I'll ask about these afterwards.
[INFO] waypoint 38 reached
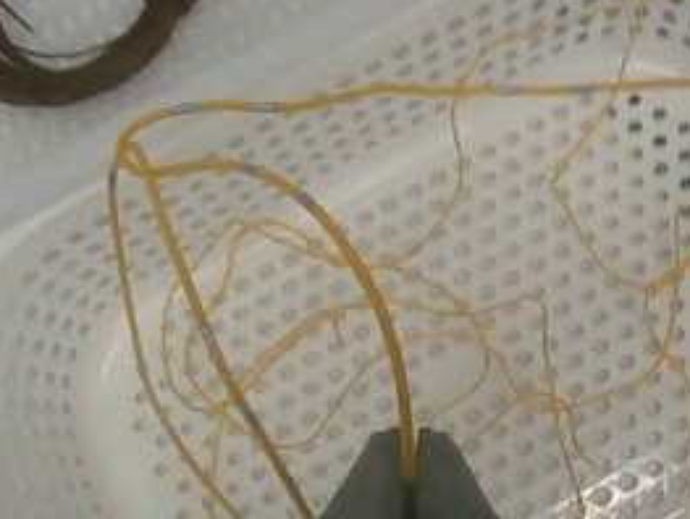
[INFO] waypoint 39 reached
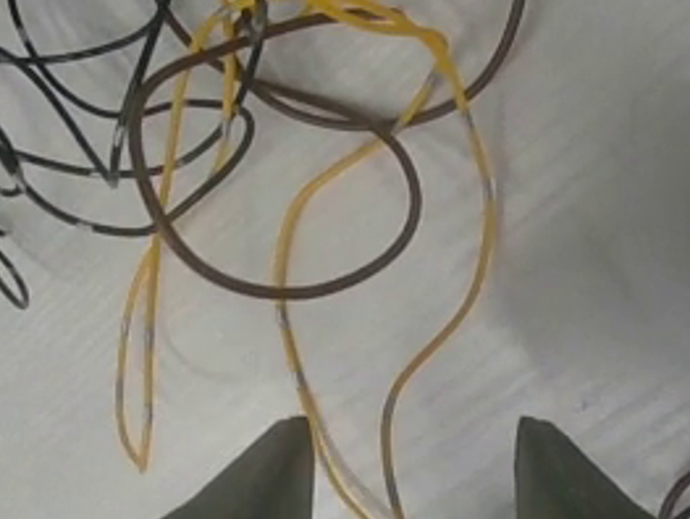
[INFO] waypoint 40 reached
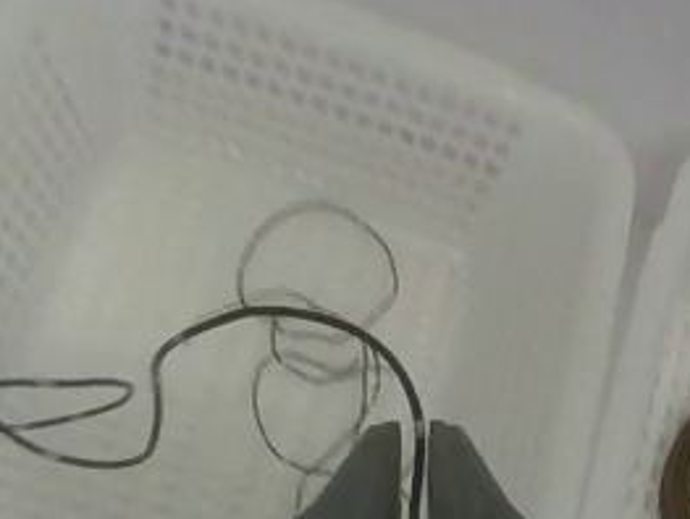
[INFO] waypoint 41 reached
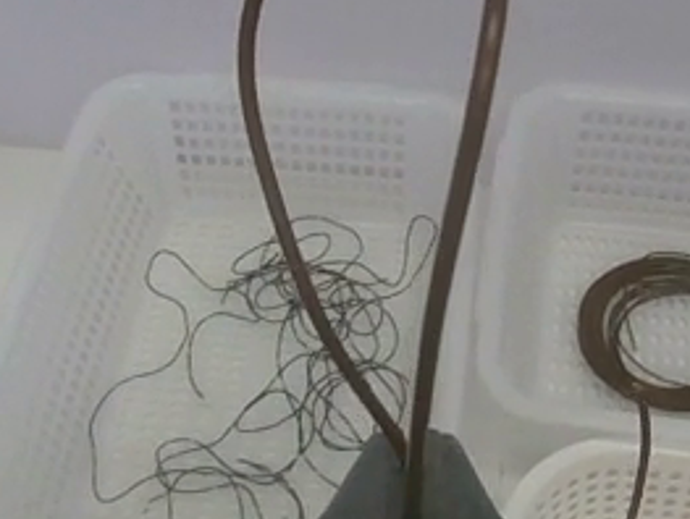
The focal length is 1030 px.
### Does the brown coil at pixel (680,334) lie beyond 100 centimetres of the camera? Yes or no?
No

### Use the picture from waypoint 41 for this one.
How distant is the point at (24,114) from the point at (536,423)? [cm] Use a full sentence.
The vector from the point at (536,423) to the point at (24,114) has a length of 48.9 centimetres.

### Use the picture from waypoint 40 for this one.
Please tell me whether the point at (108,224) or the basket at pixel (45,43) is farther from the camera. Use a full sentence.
Between the point at (108,224) and the basket at pixel (45,43), the greater distance from the camera belongs to the point at (108,224).

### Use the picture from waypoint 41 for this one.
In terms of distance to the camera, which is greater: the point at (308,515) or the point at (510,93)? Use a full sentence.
When the point at (308,515) and the point at (510,93) are compared by camera distance, the farther is the point at (510,93).

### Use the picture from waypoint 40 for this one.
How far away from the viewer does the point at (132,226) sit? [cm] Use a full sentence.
In camera coordinates, the point at (132,226) has a depth of 48.6 centimetres.

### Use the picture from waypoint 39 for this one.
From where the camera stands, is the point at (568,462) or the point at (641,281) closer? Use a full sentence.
Of the point at (641,281) and the point at (568,462), the one nearer the lens is the point at (568,462).

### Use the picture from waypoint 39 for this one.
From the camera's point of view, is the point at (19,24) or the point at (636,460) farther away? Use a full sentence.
Comparing the point at (636,460) with the point at (19,24), the object at greater depth is the point at (19,24).

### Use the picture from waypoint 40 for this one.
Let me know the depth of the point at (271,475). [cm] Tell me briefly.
The depth of the point at (271,475) is 45.2 centimetres.

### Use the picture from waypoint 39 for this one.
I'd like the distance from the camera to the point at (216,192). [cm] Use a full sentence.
The point at (216,192) lies at roughly 20.1 centimetres from the camera.

